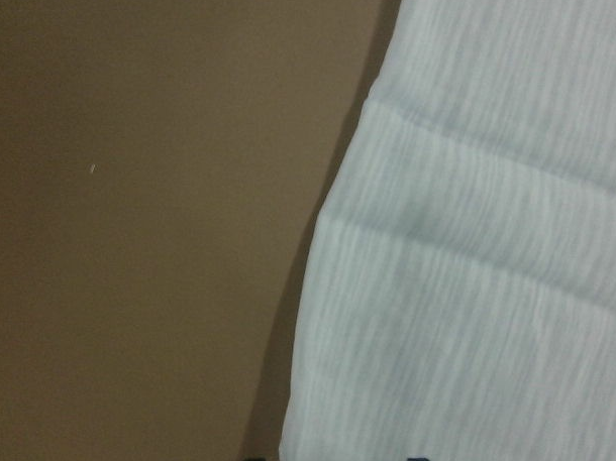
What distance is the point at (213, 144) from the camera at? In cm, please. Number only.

16.3

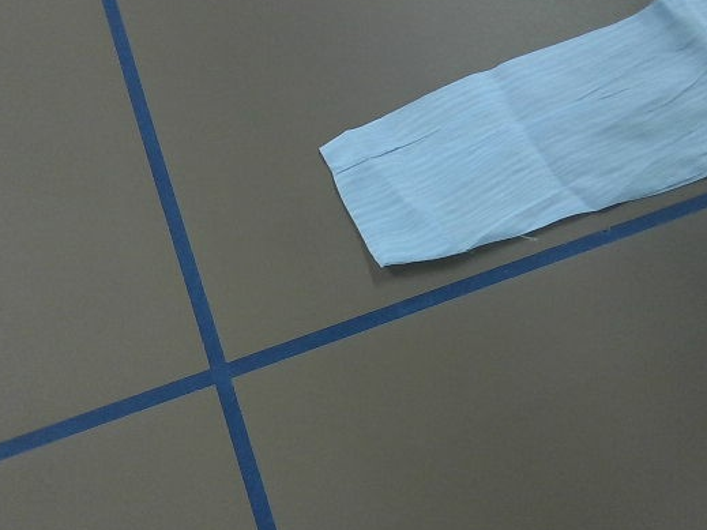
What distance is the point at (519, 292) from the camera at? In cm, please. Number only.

40.5

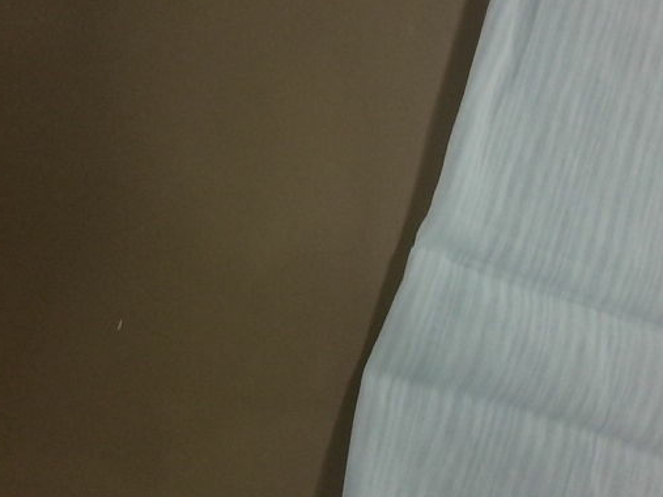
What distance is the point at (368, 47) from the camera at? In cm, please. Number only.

21.1

